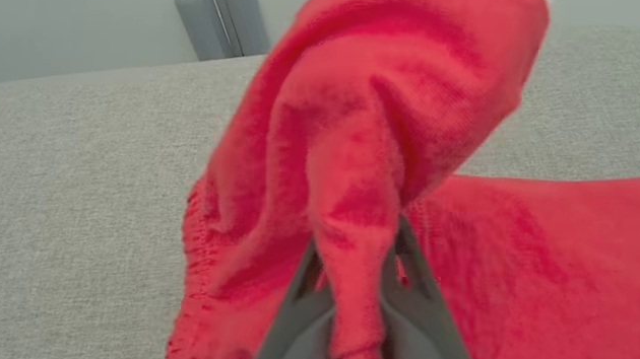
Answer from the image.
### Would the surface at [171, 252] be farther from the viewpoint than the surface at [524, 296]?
Yes

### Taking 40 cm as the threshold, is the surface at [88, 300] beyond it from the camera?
No

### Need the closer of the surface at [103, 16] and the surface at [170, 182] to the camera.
The surface at [170, 182]

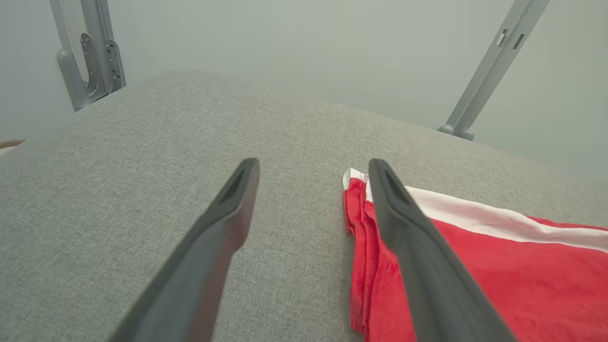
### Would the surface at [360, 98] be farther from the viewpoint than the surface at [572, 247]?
Yes

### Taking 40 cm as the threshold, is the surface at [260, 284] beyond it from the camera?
No

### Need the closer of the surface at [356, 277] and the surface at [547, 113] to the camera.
The surface at [356, 277]

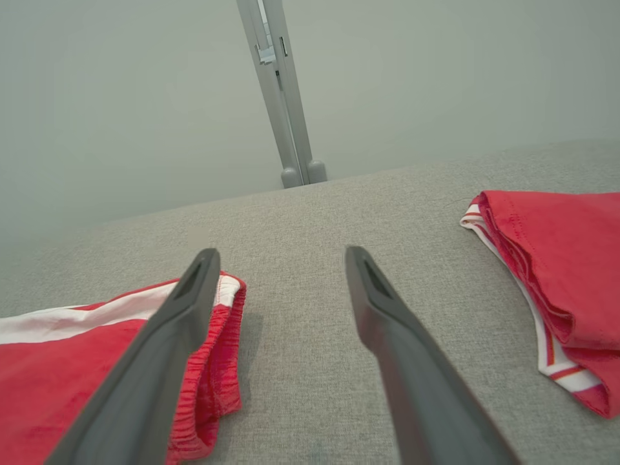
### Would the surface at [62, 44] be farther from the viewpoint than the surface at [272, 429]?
Yes

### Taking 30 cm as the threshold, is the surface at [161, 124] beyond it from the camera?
Yes

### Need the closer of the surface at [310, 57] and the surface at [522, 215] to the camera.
The surface at [522, 215]

